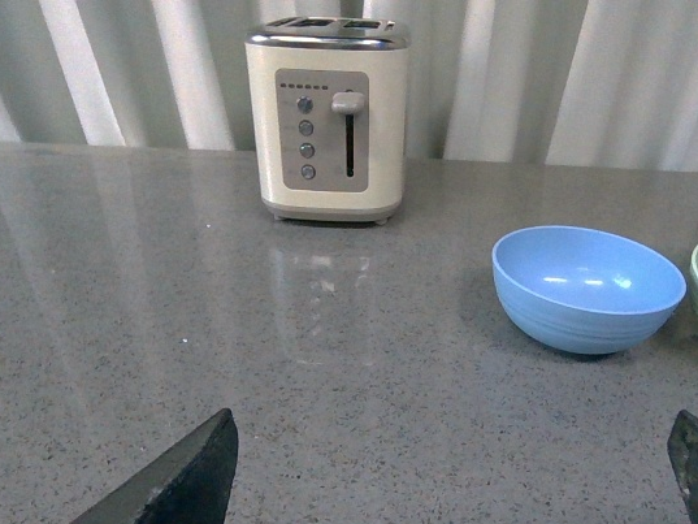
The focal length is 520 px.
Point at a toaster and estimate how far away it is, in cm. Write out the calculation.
Location: (329, 77)
Endpoints: (253, 117), (404, 120)
Span in pixels = √((404 - 253)² + (120 - 117)²) = 151 px
Real span ≈ 14.4 cm
Depth = focal length × real span / span in pixels = 520 × 14.4 / 151 = 49.6 cm
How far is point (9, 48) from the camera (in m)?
0.74
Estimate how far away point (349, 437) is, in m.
0.30
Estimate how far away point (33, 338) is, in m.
0.37
